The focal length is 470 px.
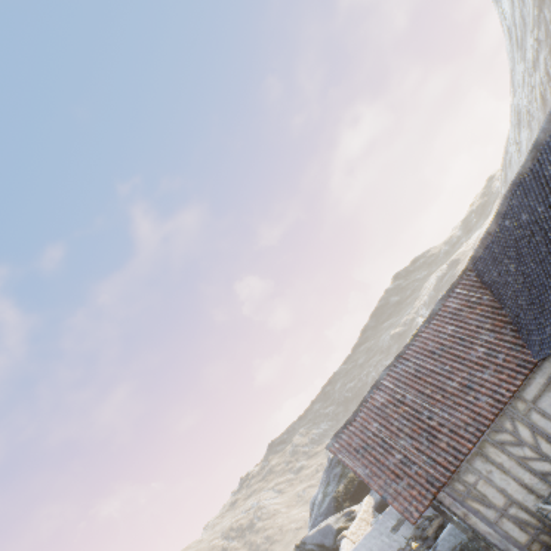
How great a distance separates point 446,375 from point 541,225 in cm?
513

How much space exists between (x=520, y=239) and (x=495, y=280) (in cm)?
262

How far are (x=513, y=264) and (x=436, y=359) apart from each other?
11.9 ft

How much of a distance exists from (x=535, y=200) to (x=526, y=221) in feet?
2.39

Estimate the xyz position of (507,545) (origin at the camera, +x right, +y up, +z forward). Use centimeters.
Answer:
(577, -676, 1092)

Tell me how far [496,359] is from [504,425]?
1.97 meters

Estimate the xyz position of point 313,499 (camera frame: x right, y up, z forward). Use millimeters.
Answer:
(3075, -18373, 35994)

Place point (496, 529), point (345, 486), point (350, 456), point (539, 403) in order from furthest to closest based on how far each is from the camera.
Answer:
point (345, 486)
point (350, 456)
point (539, 403)
point (496, 529)

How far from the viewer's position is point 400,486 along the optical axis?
12.3 m

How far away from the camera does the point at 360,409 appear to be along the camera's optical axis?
15.3 meters

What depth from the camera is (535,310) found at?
11906 millimetres

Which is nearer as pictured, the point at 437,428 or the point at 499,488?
the point at 499,488

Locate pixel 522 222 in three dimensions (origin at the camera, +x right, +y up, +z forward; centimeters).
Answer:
(580, 110, 1164)

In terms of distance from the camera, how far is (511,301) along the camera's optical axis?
43.8ft

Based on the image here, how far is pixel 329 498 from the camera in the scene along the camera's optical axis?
31.2 metres

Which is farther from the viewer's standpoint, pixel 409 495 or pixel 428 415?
pixel 428 415

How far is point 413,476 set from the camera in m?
12.2

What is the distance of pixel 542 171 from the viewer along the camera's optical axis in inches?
409

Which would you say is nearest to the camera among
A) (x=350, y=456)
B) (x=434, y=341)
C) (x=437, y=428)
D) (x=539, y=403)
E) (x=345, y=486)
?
(x=539, y=403)

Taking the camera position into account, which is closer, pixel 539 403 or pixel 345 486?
pixel 539 403

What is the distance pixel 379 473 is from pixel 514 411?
13.2ft

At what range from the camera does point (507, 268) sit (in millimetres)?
13173

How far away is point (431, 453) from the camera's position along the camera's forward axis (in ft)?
40.6
